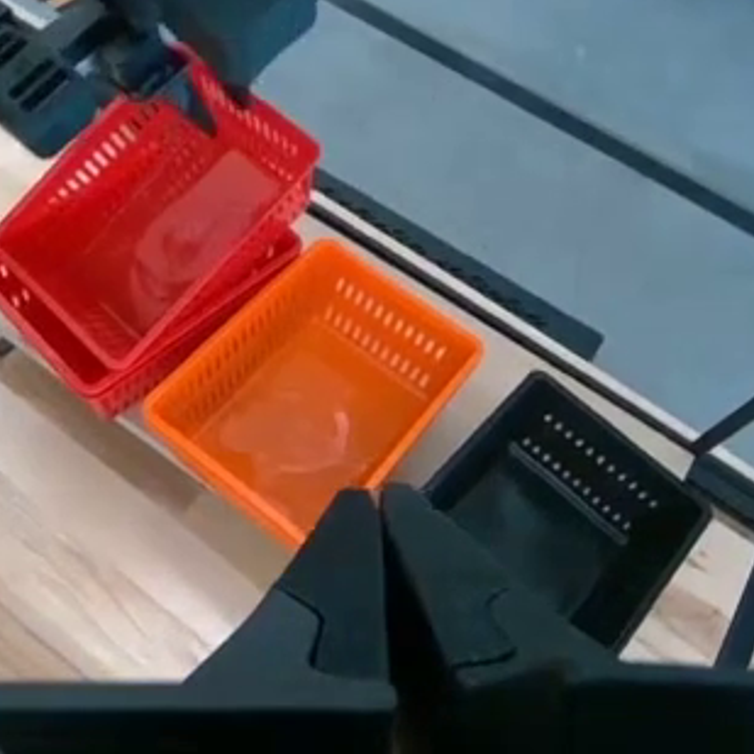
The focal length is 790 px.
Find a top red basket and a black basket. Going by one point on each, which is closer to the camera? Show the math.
Top red basket: at (159, 208), depth: about 51.4 cm
Black basket: at (581, 516), depth: about 44.1 cm
Depths: 44.1 < 51.4
Closer: black basket
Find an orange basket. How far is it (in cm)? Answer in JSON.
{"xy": [294, 408], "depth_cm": 46.4}
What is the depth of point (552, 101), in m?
2.066
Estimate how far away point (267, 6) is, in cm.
28.3
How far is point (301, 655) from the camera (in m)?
0.062
